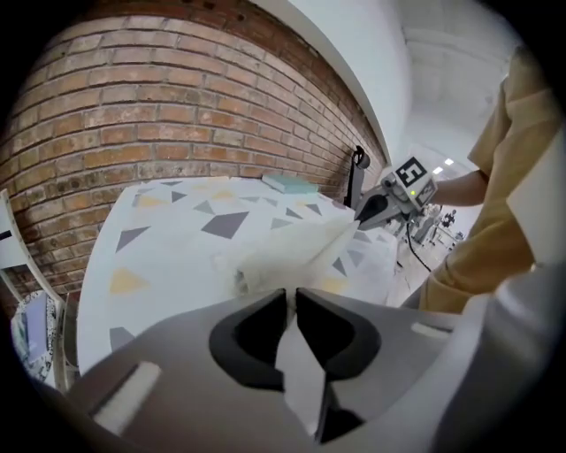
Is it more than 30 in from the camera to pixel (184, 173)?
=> No.
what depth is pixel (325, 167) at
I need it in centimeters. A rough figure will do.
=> Roughly 90 cm from the viewpoint.
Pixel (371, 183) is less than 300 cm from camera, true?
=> Yes.
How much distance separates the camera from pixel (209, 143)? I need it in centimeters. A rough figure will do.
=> The depth is 37 cm.
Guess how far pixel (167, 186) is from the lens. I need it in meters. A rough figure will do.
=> It's about 0.31 m away.
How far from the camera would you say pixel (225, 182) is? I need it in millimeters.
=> It's 445 mm away.
